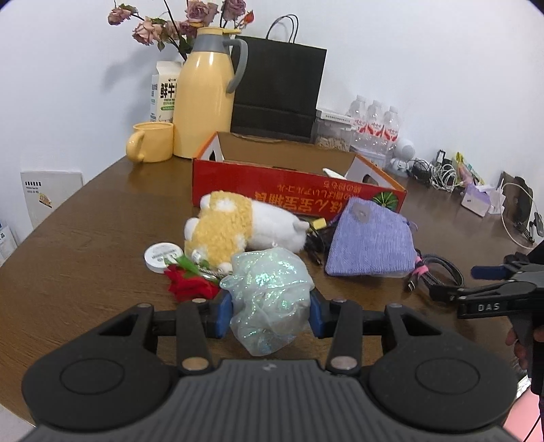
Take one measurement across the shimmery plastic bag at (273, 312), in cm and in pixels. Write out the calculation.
Actual size ≈ 5.7 cm
Endpoints: (259, 251), (282, 347)
Size in the image = √((282 − 259)² + (347 − 251)²) = 99 px
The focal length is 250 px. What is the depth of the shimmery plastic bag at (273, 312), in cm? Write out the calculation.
Distance from the camera = focal length × actual size ÷ size in the image = 250 × 5.7 ÷ 99 = 14.4 cm
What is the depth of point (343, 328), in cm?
8.0
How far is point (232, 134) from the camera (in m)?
0.514
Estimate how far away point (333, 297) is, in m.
0.241
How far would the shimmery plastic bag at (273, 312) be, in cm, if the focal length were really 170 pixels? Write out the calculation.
Distance from the camera = focal length × actual size ÷ size in the image = 170 × 5.7 ÷ 99 = 9.8 cm
